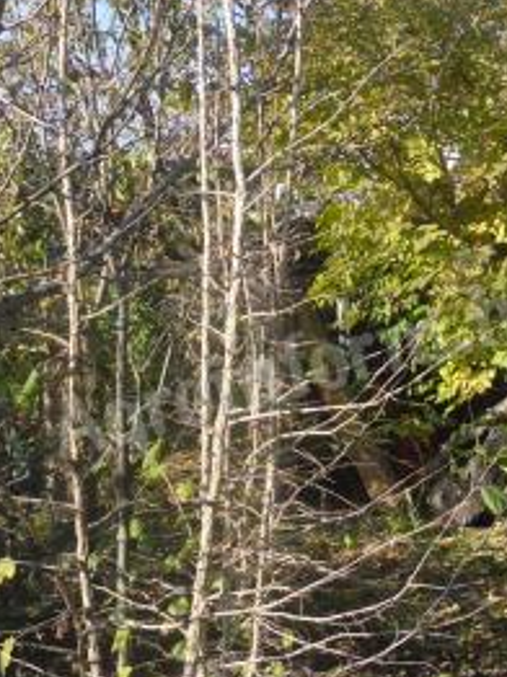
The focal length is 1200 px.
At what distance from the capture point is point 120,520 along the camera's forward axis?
10.8 ft

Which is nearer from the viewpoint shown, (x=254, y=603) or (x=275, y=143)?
(x=254, y=603)

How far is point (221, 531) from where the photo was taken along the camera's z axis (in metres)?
3.07

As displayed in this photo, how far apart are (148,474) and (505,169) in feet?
12.1

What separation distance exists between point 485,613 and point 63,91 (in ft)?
13.4

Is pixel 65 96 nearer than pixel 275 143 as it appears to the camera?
Yes

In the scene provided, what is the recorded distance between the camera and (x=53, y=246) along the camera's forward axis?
435cm

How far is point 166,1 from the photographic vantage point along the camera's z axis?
125 inches

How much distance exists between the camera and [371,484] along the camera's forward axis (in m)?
7.70

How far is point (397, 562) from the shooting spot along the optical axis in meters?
6.44

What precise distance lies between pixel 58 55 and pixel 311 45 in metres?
3.03

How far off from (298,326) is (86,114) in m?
4.54

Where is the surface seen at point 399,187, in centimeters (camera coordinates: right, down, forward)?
(75, -78, 626)

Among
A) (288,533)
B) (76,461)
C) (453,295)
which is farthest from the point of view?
(453,295)

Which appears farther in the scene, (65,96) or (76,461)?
(65,96)

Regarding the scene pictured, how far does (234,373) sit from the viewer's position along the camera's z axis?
2.86 meters

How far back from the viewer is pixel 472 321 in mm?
6047

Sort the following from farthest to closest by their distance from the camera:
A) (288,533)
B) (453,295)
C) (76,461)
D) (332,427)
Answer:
(453,295) > (288,533) > (332,427) > (76,461)

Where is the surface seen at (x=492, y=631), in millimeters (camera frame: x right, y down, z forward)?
(1148, 1414, 5781)

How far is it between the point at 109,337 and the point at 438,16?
8.47 ft

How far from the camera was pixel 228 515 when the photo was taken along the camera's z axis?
9.74 feet

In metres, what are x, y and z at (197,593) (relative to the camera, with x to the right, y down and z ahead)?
(-0.13, 0.58, 2.70)

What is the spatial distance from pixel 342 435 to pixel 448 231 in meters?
1.22
